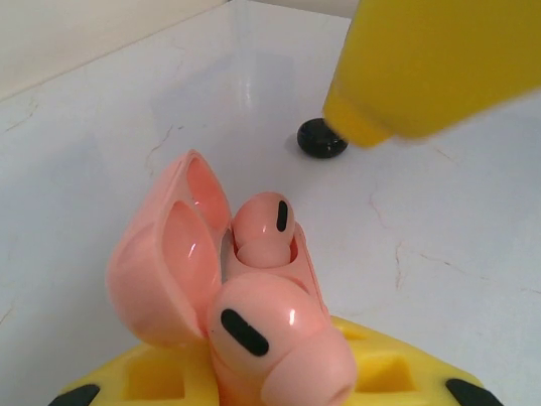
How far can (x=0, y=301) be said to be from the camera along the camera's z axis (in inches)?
10.31

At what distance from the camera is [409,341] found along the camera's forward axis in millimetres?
239

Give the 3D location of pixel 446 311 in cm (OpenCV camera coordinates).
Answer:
(11.2, 6.9, 25.3)

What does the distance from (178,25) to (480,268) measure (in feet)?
1.911

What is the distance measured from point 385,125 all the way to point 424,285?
240mm

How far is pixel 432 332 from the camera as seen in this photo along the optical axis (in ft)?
0.796

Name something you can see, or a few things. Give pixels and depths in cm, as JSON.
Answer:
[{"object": "white table", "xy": [467, 224], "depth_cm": 30.8}, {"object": "open pink charging case", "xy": [246, 284], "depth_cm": 5.6}]

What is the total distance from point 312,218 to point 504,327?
0.478 ft

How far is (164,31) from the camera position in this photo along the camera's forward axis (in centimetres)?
62.6

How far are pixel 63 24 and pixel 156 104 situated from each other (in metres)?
0.210

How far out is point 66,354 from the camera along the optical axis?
9.24 inches

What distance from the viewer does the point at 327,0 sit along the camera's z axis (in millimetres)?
722

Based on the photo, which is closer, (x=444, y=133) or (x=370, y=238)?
(x=370, y=238)

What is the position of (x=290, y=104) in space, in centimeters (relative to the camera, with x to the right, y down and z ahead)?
(2.3, -11.3, 44.9)

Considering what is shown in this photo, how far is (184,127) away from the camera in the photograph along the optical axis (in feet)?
1.363

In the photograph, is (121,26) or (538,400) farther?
(121,26)

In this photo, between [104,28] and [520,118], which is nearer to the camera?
[520,118]

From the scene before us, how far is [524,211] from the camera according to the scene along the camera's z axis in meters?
0.318
